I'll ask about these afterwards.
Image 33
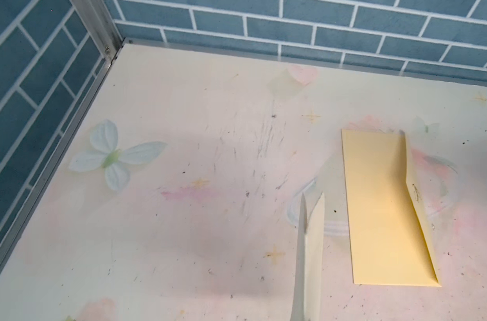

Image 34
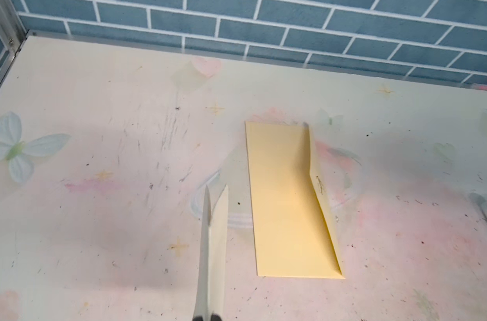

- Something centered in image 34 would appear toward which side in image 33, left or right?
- Right.
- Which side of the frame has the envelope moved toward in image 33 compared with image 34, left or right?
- Right.
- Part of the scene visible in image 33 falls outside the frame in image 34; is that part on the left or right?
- Left.
